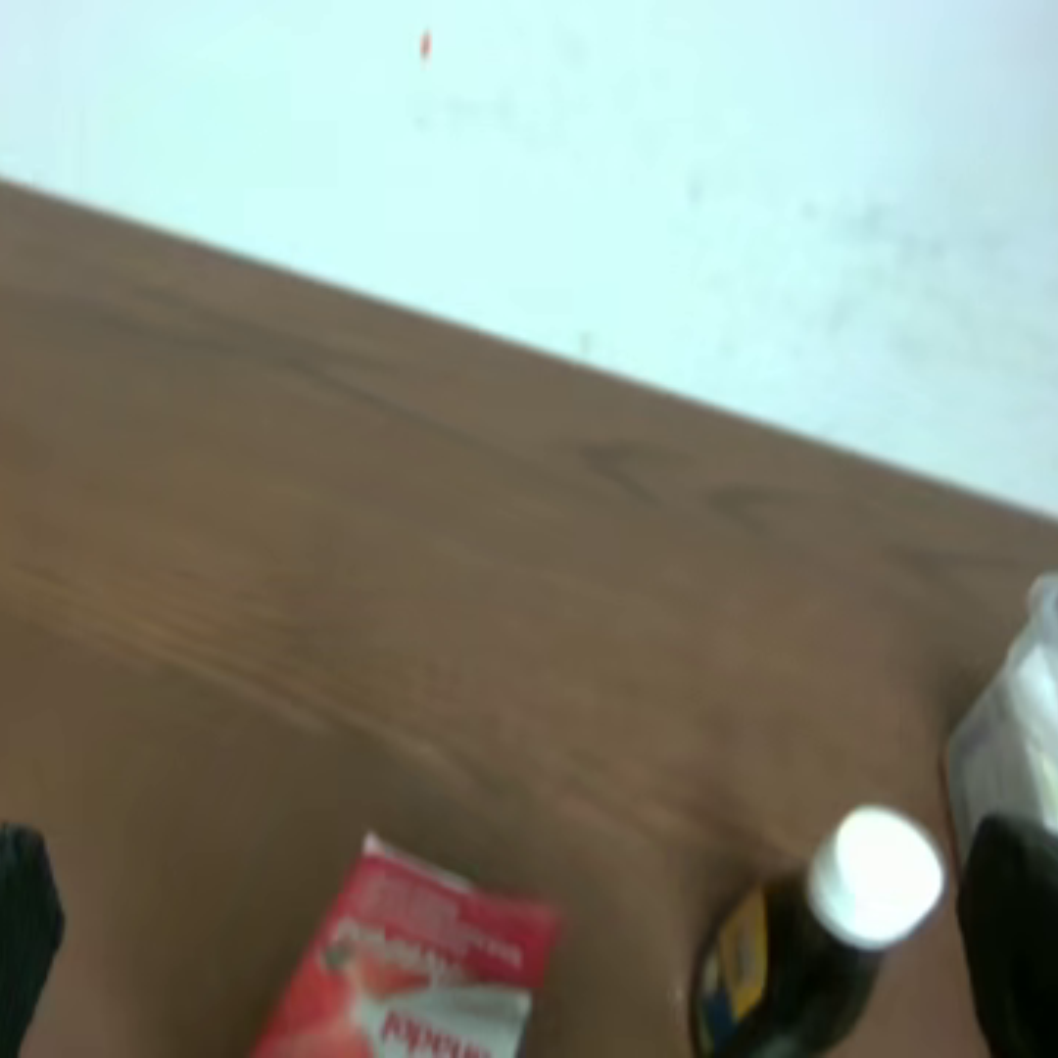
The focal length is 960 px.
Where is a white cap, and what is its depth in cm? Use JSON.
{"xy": [874, 880], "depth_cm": 25.3}
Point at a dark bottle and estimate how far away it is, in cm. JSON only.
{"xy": [794, 944], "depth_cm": 27.2}
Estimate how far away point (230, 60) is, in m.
0.593
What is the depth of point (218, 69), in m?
0.598
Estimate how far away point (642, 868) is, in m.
0.368
